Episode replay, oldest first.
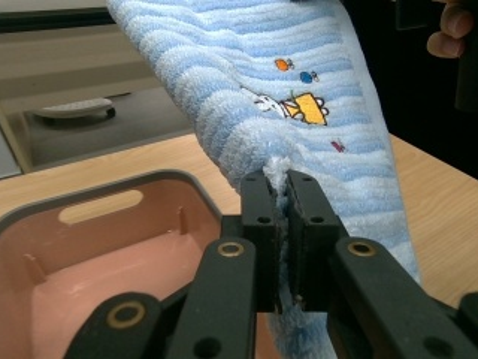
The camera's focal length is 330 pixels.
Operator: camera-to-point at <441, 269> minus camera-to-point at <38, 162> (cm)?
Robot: -116
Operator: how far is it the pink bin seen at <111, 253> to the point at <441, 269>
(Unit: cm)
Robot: 38
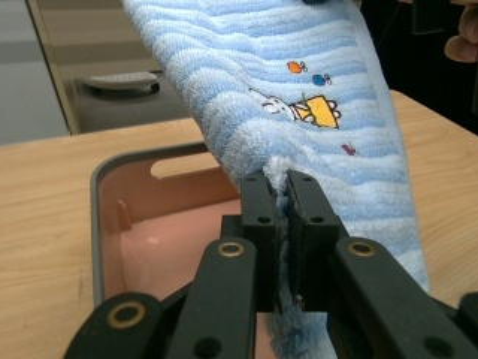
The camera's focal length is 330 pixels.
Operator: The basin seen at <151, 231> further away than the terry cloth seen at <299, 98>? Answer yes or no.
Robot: Yes.
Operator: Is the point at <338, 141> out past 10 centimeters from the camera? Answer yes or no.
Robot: Yes.
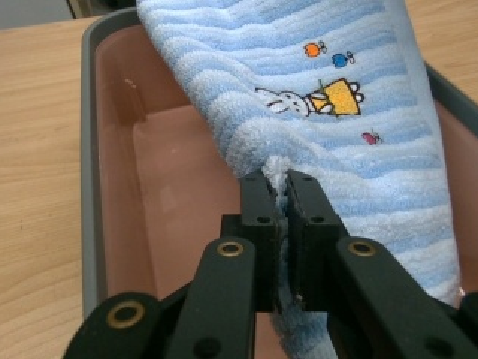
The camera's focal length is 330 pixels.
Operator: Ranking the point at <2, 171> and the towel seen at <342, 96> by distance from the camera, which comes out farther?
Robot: point at <2, 171>
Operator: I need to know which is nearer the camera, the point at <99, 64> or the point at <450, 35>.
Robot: point at <99, 64>
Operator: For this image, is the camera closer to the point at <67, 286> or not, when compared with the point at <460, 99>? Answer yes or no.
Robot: No.
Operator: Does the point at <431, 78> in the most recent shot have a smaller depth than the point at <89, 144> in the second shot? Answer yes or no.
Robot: Yes.
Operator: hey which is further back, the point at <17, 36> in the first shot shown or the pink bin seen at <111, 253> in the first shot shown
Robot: point at <17, 36> in the first shot shown
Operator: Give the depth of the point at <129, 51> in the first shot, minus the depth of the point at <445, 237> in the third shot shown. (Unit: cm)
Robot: 120
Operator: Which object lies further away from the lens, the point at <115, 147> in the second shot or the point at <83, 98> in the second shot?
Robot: point at <83, 98> in the second shot
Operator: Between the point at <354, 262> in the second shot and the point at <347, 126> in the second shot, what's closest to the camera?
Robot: point at <354, 262> in the second shot
